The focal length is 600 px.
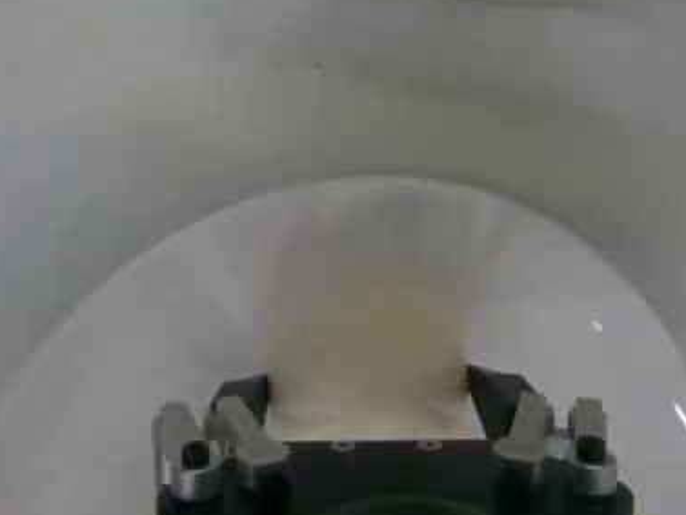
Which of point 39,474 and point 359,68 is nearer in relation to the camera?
point 39,474

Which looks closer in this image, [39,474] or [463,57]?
[39,474]

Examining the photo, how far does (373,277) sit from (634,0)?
7.29 inches

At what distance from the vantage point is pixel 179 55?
0.232 meters

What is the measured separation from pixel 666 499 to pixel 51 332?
10.66 inches

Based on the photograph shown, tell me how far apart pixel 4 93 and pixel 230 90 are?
3.23 inches

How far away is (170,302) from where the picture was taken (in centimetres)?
22.0

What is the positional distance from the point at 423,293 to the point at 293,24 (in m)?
0.121

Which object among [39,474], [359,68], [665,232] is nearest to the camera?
[39,474]

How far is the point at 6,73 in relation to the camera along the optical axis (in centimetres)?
21.8

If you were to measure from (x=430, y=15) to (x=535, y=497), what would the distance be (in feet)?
0.646

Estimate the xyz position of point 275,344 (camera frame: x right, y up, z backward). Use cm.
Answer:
(-2.6, -3.4, -23.2)

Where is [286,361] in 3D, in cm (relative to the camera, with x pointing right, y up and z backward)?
(-2.2, -4.0, -23.3)

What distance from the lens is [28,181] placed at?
0.722 ft

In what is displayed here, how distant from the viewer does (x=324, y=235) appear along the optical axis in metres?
0.228

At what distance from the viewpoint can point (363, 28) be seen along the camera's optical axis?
250mm

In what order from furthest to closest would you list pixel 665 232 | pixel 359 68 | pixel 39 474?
1. pixel 665 232
2. pixel 359 68
3. pixel 39 474

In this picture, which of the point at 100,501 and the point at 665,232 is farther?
the point at 665,232

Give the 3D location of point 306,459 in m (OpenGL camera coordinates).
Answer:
(-0.010, -0.053, -0.158)

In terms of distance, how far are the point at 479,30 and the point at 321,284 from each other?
134 millimetres

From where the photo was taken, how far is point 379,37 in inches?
9.90

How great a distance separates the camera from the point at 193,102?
234mm

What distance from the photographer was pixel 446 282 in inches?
9.55
